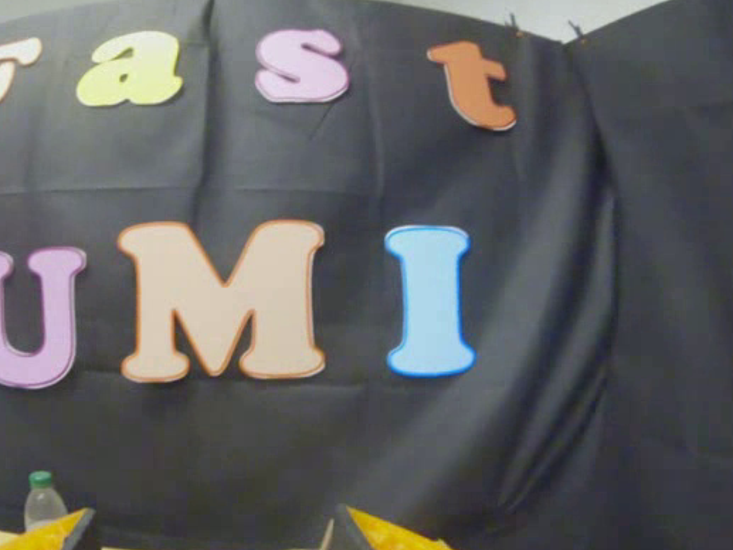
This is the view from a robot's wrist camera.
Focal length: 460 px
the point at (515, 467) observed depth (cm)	88.1
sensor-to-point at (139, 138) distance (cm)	82.7
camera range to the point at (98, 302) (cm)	74.3
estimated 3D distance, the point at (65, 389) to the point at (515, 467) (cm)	92.9
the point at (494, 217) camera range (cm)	97.6
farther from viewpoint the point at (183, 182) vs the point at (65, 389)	point at (183, 182)
